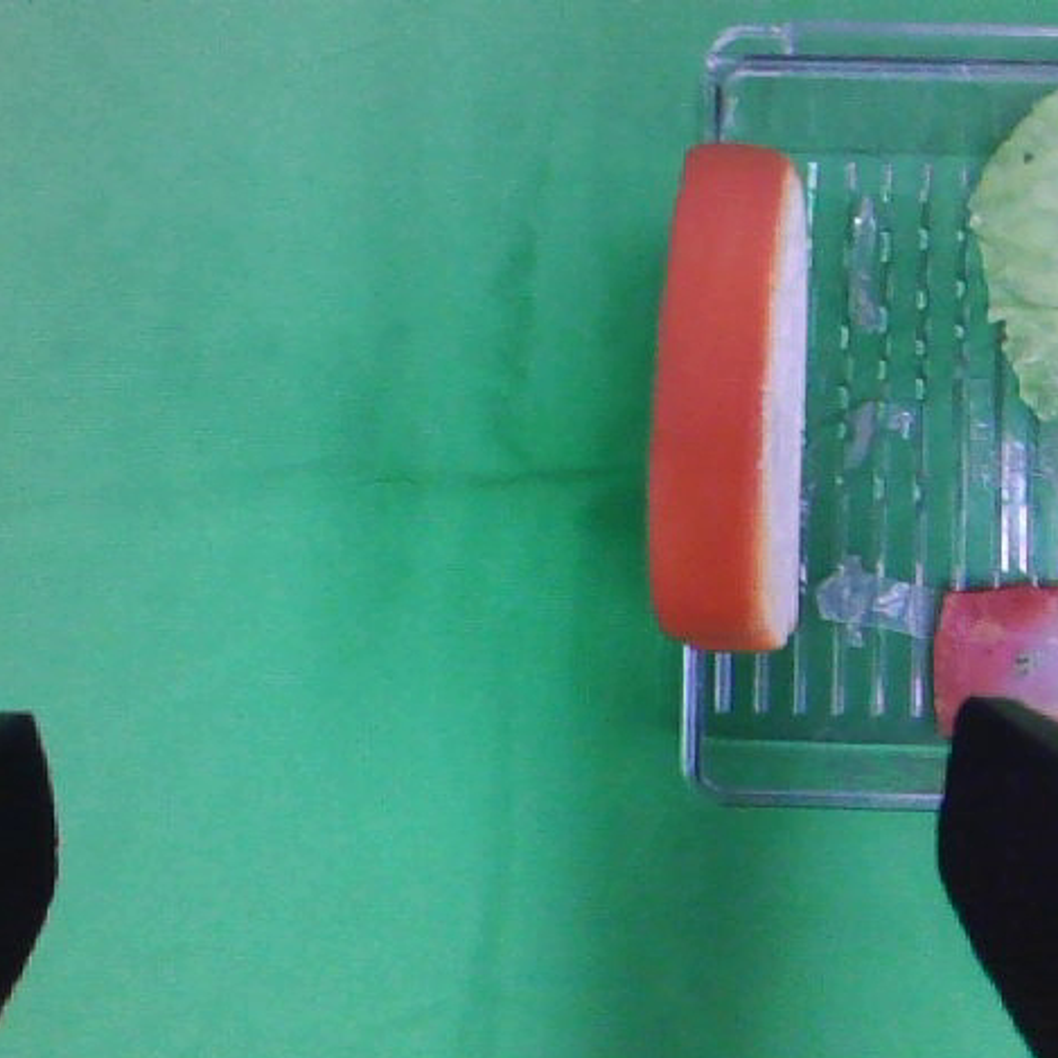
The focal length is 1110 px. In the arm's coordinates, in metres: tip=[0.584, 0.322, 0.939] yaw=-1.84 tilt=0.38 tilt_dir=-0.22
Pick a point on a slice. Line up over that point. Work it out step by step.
Slice: at (723, 495)
Going straight down, the gripper lands at: (494, 615)
Gap right in the image ~ 0.040 m
Gap up in the image ~ 0.033 m
Image right, in the arm's axes = (cos(yaw), sin(yaw)) = (cos(-1.84), sin(-1.84)) = (-0.266, -0.964)
Image up, in the arm's axes = (-sin(yaw), cos(yaw)) = (0.964, -0.266)
Move = gap right * image right + gap up * image up = 0.040 * (-0.266, -0.964) + 0.033 * (0.964, -0.266) = (0.021, -0.047) m
Target = tip + move = (0.584, 0.322) + (0.021, -0.047) = (0.605, 0.275) m
Distance to move = sqrt(0.021**2 + (-0.047)**2) = 0.051 m
Lined up before moving (within 0.02 m)? 0.051 >= 0.02, so no
